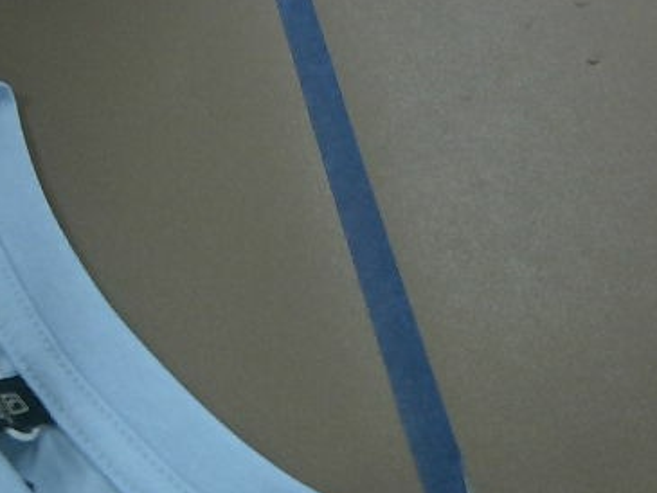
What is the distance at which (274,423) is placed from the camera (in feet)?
0.603

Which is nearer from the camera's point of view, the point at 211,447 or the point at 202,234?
the point at 211,447

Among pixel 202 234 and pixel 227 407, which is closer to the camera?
pixel 227 407

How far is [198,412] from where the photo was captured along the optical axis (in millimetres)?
185

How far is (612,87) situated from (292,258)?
3.91 inches

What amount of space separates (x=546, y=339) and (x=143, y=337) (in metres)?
0.093

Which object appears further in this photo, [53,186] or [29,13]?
[29,13]

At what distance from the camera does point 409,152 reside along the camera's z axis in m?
0.217

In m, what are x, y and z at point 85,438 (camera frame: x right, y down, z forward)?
(-0.053, 0.042, 0.183)

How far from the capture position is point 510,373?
187 mm

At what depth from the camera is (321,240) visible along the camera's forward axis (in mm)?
205

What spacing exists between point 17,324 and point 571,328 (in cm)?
13.0

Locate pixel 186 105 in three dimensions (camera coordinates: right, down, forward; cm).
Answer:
(-3.9, -3.8, 22.6)

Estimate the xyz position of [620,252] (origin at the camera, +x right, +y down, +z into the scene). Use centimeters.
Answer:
(7.0, 0.2, 20.1)

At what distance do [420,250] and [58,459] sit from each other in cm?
9.5

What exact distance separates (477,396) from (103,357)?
0.281 feet

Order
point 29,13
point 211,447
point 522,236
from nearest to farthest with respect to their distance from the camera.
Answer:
point 211,447, point 522,236, point 29,13

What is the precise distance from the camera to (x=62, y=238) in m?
0.207

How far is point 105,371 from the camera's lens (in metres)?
0.191

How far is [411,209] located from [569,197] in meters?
0.040

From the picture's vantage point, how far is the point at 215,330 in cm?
19.5

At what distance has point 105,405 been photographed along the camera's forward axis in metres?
0.187

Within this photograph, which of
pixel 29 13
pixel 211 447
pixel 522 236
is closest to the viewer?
pixel 211 447
